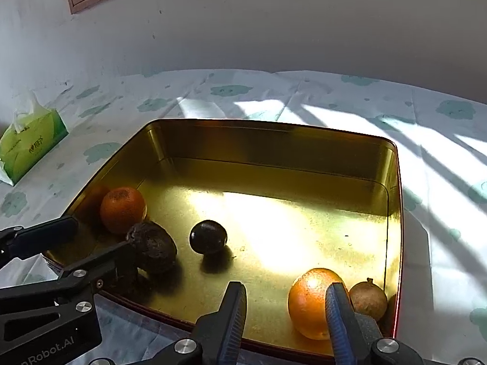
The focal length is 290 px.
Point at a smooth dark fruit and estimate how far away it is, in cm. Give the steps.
Location: (209, 237)
Edges: (189, 237), (227, 237)
Apparent size = 227 - 189 = 38 px
Actual size ~ 2.7 cm
Distance = focal length * actual size / apparent size = 290 * 2.7 / 38 = 20.6 cm
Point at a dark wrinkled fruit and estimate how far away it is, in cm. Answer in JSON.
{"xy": [153, 246], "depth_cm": 18.7}
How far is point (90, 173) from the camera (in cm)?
29.6
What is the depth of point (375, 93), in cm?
38.7
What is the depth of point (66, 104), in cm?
49.9
